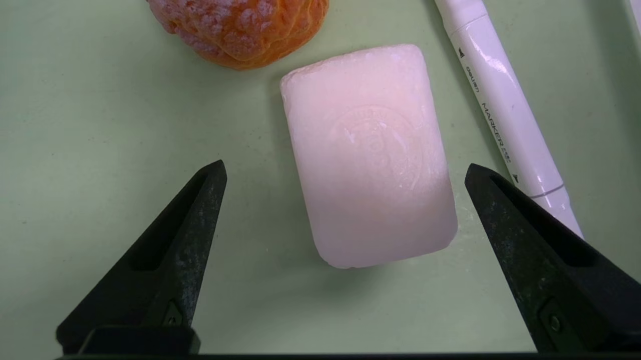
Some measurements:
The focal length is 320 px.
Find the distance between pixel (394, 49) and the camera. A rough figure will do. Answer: 0.13 m
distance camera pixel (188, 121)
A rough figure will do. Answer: 0.16 m
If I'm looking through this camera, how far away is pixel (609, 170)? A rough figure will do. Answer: 0.15 m
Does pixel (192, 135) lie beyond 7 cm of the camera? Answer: Yep
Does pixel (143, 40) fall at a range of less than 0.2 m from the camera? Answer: Yep
